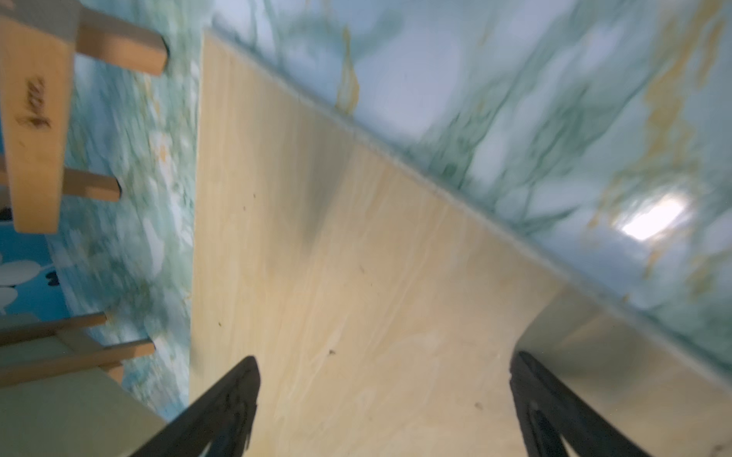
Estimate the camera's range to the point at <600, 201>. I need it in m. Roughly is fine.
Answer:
0.07 metres
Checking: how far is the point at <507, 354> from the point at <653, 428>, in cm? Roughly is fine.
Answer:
5 centimetres
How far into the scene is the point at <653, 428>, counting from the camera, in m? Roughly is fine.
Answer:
0.08 metres
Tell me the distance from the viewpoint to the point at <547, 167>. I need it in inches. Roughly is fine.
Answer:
3 inches
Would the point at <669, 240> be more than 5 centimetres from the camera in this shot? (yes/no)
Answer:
yes
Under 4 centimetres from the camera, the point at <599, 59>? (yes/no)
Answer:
no
